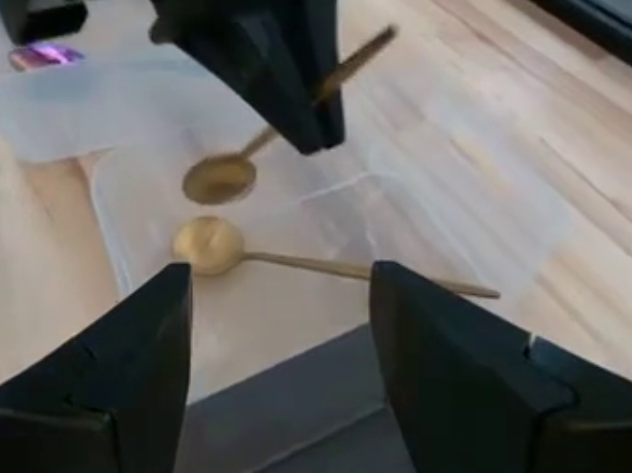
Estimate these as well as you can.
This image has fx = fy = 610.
find the forward offset of the gold spoon at (206, 243) from the fingertips along the approach axis
Roughly is fine. around 9 in
lateral delta fingertips to the gold handle at (331, 268)
Roughly is fine. right by 2 in
Along the line the hand is pointing, how far ahead of the fingertips does the gold handle at (331, 268) lie? Roughly is fine. around 9 in
You're trying to reach the gold spoon at (206, 243). Move left or right? left
